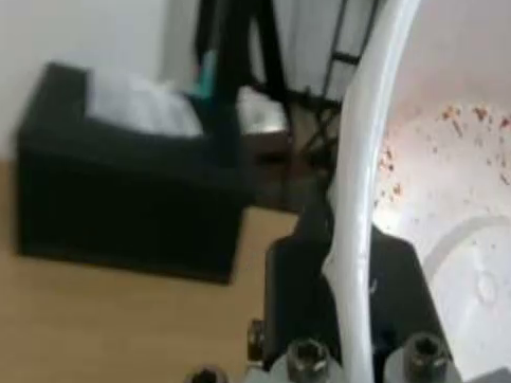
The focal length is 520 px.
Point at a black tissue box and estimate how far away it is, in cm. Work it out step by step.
Position in the image: (114, 197)
Edges: (17, 156), (252, 189)
Span in the image = √((252 - 17)² + (189 - 156)²) = 237 px
Real span ≈ 19.9 cm
Depth = focal length × real span / span in the image = 520 × 19.9 / 237 = 43.7 cm
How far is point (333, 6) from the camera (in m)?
2.75
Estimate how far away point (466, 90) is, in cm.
21.0
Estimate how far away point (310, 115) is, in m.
2.89
